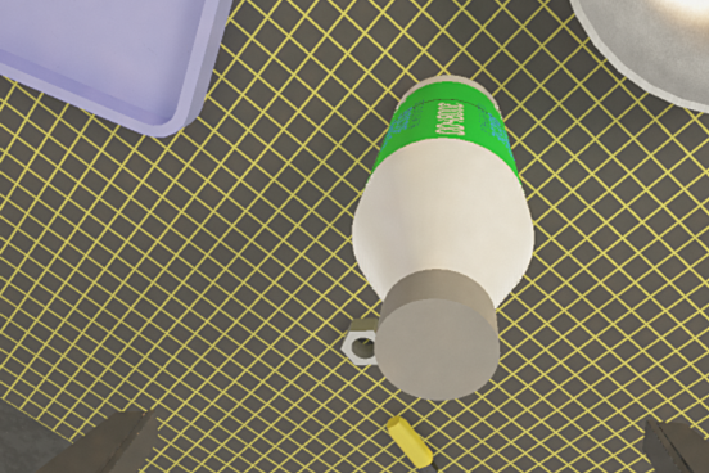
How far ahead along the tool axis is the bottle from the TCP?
Around 46 millimeters.
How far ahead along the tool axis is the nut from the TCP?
Around 223 millimeters.
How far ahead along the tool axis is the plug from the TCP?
Around 229 millimeters.
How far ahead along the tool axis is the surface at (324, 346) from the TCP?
Around 232 millimeters.
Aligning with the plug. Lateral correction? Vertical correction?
Right: 3 millimeters / down: 183 millimeters.
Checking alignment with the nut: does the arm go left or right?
Left.
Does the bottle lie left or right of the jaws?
Right.
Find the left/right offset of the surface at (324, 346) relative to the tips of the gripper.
Left: 55 millimeters.
